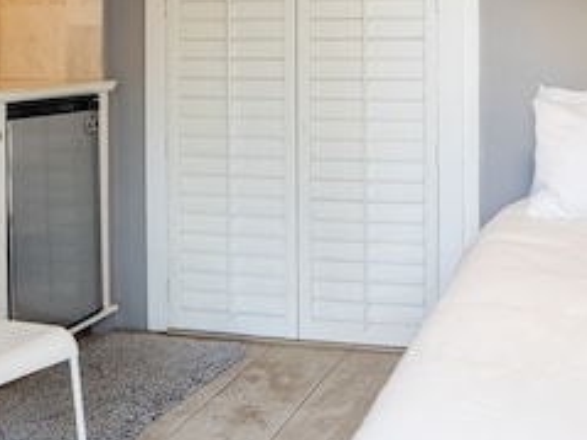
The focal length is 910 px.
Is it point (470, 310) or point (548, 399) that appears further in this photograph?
point (470, 310)

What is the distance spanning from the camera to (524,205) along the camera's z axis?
3055mm

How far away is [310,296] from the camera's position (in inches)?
148

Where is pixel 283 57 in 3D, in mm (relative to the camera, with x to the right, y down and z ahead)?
(-39, -652, 3612)

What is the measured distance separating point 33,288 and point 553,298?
206 centimetres

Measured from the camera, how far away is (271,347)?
147 inches

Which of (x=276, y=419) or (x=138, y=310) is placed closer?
(x=276, y=419)

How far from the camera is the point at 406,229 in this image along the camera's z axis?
11.8 ft

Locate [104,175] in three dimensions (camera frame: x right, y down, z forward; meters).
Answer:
(-0.78, -0.19, 3.80)

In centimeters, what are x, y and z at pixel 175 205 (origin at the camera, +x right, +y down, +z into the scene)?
(-49, -7, 384)

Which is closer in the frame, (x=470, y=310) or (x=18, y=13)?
(x=470, y=310)

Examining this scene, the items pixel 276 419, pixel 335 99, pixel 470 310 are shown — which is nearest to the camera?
pixel 470 310

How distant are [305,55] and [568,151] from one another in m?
1.19

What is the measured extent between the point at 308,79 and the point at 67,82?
1001mm

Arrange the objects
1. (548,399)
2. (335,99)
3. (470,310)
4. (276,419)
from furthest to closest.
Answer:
1. (335,99)
2. (276,419)
3. (470,310)
4. (548,399)

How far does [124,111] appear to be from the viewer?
3.84 m

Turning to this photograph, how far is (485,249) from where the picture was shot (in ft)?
7.92

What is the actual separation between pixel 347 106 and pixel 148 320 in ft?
4.08

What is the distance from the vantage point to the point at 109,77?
12.5 ft

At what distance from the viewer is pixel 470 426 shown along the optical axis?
1.34 meters

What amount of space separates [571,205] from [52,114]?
6.17 feet

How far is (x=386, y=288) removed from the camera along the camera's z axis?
3.66m

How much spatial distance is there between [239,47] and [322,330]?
119 centimetres
